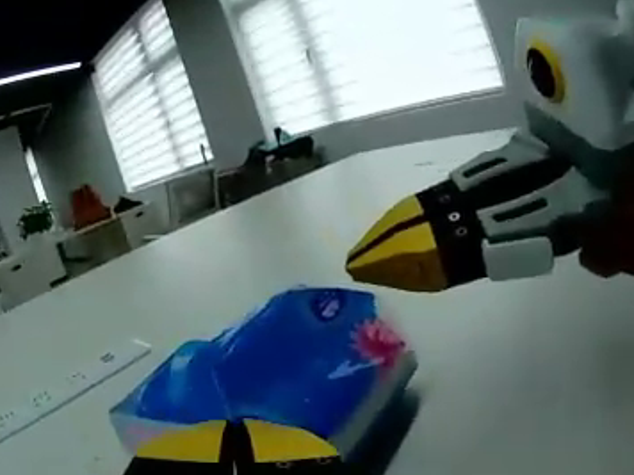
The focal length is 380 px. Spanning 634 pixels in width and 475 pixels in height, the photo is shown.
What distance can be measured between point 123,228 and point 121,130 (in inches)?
63.04

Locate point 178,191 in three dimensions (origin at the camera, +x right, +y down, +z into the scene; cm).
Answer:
(-97.4, -33.5, 253.7)

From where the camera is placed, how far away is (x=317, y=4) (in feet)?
6.926

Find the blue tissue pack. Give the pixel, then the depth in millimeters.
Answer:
[269, 367], 147 millimeters

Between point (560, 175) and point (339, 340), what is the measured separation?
143 mm

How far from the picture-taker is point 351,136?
2336 mm

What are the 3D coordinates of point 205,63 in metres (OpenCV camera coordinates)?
(-0.852, -1.434, 2.736)

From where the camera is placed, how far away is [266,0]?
7.489 ft

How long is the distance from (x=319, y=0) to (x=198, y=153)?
1.756 metres

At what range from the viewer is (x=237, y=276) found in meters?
0.508

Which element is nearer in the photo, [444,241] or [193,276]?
[444,241]

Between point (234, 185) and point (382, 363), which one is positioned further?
point (234, 185)

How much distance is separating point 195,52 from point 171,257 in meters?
2.653

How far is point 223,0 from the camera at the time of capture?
7.980ft

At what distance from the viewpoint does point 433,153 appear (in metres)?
1.194

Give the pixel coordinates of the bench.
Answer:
(572, 399)

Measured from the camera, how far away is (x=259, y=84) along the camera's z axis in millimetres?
2605

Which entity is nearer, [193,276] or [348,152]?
[193,276]

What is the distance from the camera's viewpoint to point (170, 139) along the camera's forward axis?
131.56 inches
